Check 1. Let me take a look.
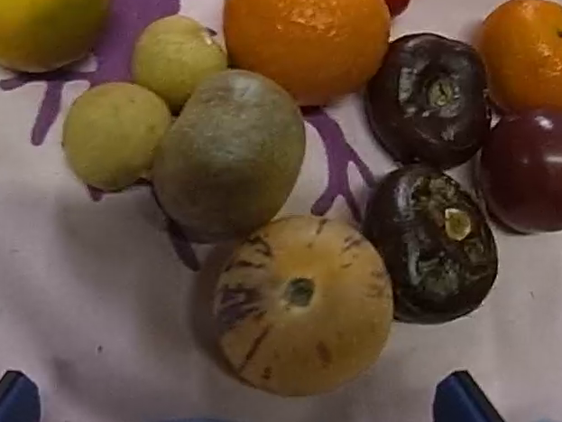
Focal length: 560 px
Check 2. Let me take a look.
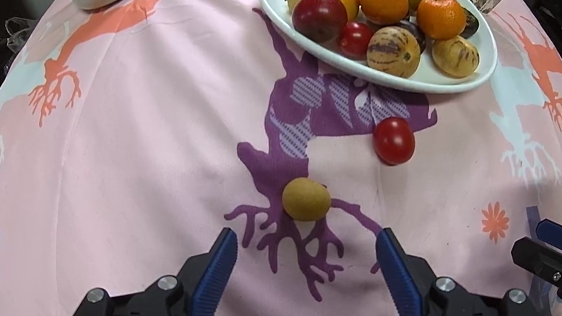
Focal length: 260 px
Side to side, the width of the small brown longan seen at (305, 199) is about 2.9 centimetres.
